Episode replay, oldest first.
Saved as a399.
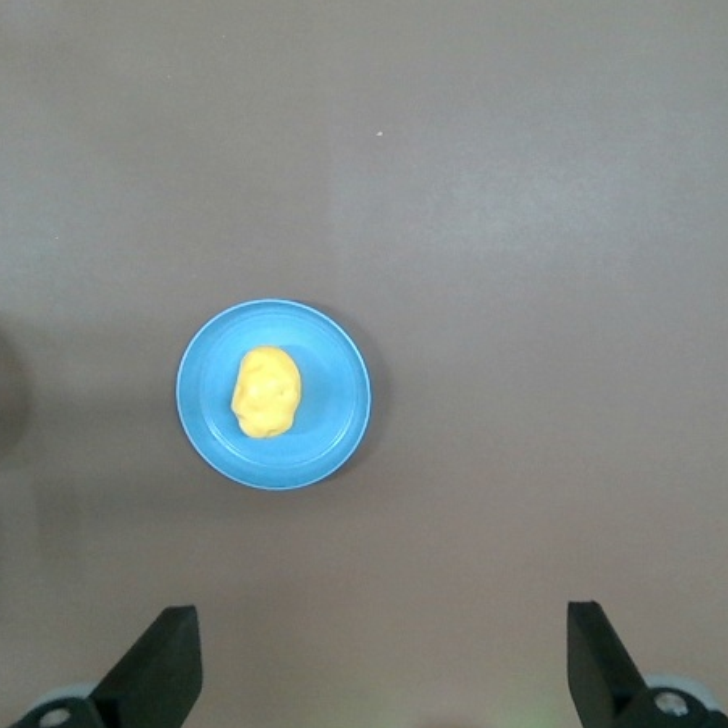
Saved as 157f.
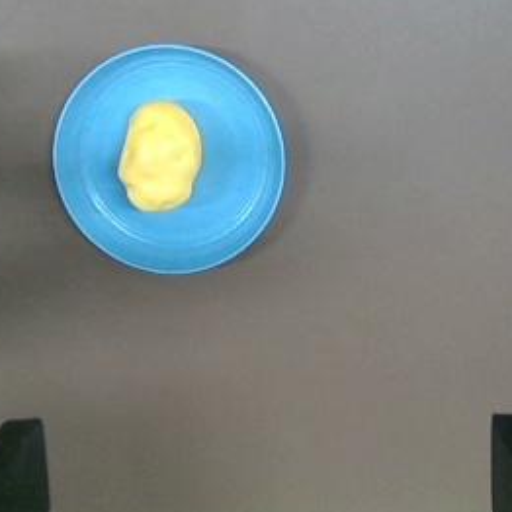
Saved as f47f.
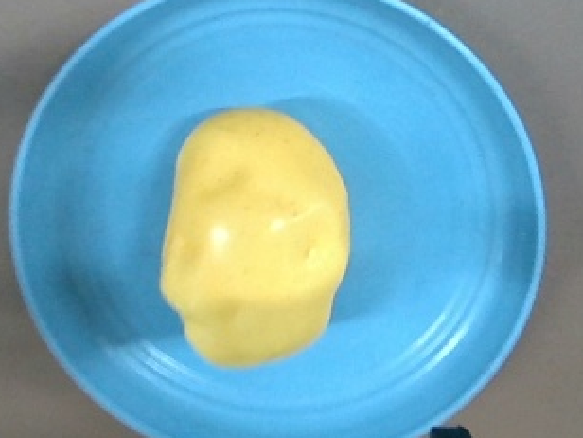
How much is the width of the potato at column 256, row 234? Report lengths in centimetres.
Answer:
6.3 centimetres
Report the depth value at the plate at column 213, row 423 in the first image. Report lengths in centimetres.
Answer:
66.1 centimetres
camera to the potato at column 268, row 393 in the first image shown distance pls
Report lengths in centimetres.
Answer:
60.1 centimetres
